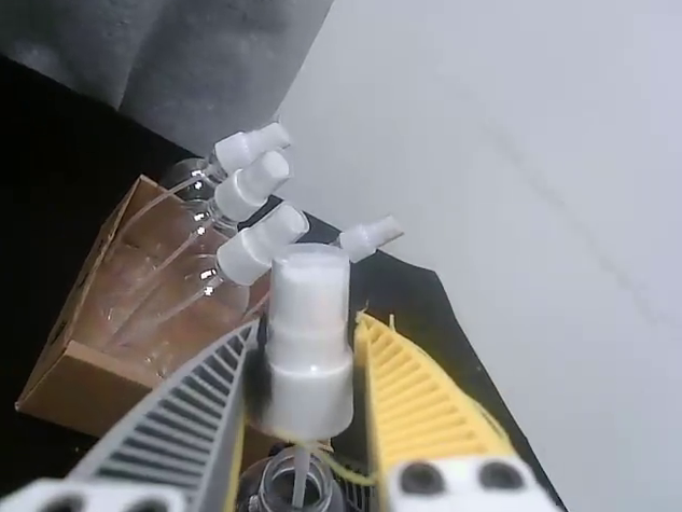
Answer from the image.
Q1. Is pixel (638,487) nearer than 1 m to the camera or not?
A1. Yes

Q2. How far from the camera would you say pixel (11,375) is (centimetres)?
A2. 22.9

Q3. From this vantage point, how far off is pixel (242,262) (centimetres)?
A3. 22.5

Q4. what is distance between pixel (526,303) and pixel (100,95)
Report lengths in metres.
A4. 0.618

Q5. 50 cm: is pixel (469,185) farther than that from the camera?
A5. Yes

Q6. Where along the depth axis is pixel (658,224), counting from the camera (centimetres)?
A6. 66.6

